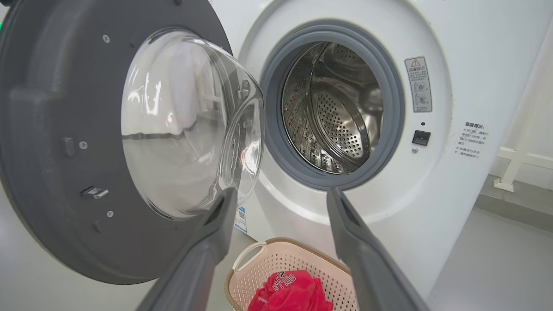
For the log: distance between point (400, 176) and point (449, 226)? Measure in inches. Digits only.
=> 4
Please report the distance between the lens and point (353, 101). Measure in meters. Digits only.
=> 0.74
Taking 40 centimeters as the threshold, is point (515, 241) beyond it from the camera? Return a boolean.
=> true
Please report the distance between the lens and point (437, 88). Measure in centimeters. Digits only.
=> 32
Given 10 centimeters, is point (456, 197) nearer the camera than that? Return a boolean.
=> false
